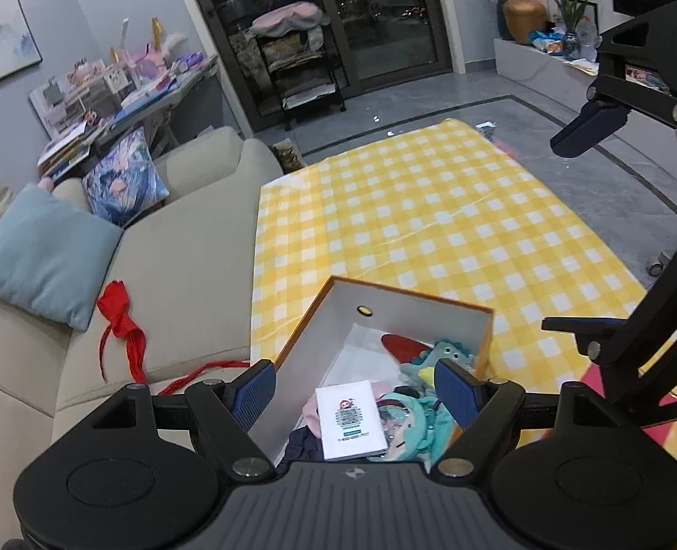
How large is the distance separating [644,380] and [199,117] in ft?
8.302

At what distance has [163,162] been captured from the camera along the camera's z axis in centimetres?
112.9

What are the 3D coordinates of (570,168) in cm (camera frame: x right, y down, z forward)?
(97.7, -46.1, 119.3)

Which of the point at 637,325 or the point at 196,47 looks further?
the point at 196,47

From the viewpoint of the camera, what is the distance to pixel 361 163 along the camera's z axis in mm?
827

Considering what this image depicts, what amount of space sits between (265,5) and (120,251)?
1914 mm

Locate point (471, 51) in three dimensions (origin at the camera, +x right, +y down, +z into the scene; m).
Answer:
(0.979, -1.698, 2.101)

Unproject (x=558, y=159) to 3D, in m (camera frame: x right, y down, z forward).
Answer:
(0.957, -0.515, 1.251)

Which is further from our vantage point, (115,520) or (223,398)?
(223,398)

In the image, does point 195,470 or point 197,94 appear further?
point 197,94

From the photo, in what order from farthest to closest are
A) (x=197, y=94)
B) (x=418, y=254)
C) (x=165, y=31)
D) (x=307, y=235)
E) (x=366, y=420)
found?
(x=197, y=94) → (x=165, y=31) → (x=307, y=235) → (x=418, y=254) → (x=366, y=420)

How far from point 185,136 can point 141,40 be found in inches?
31.10

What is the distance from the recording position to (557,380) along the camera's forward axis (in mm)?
360

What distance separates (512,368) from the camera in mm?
393

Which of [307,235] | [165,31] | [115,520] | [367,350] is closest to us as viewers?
[115,520]

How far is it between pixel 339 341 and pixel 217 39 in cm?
226.6

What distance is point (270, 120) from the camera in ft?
7.592

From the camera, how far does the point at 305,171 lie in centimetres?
87.6

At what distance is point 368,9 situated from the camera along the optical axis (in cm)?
195.1

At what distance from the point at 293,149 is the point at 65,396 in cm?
120.5

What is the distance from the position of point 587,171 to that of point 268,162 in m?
1.297

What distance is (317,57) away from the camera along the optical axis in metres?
1.864

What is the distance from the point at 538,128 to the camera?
1.456 m
